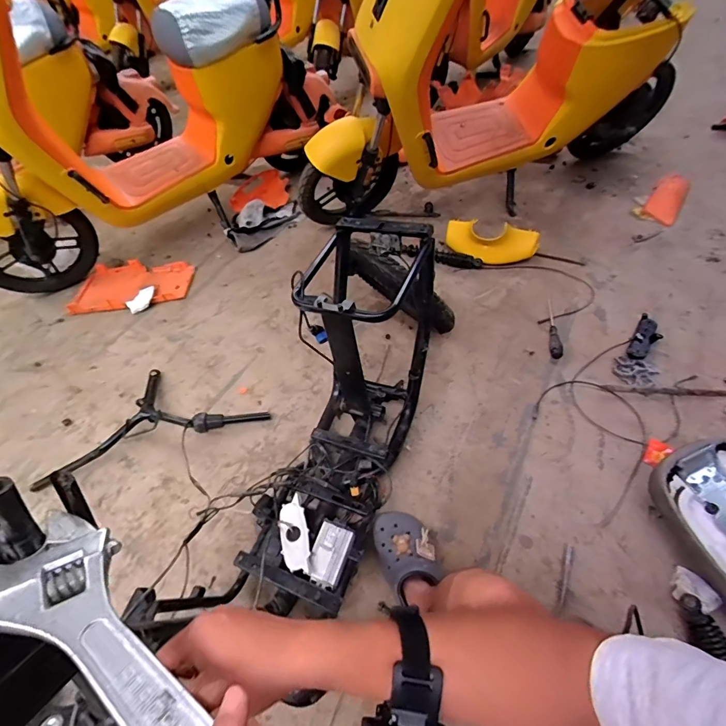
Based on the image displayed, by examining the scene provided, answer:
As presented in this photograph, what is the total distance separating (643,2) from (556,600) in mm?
1576

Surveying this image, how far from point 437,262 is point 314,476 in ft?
2.80

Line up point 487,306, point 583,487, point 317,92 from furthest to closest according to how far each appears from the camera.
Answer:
1. point 317,92
2. point 487,306
3. point 583,487

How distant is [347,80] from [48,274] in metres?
1.80

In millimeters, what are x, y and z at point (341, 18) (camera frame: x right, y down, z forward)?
(-111, -1745, 2059)

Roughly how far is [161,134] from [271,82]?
92.9 cm

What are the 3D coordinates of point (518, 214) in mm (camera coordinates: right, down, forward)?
(590, -565, 1542)

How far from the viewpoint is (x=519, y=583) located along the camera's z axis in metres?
0.78

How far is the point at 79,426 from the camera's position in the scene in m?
1.11

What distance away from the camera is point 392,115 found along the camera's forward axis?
111.2 cm

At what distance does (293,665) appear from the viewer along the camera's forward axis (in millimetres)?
293

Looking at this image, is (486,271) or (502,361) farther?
(486,271)

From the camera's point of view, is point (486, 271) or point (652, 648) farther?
point (486, 271)

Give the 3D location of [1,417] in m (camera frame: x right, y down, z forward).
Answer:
(-1.037, 0.155, 1.163)

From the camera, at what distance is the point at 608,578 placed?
2.505ft

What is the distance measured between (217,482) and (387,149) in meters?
1.09

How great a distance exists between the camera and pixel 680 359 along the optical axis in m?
1.10

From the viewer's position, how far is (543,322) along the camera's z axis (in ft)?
3.89

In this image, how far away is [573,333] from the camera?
3.755 ft

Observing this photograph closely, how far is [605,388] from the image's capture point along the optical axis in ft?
3.40

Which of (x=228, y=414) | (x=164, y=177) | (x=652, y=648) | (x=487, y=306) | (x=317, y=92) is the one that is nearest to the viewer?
(x=652, y=648)

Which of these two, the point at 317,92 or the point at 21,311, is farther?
the point at 317,92

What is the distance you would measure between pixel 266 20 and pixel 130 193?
0.72 m
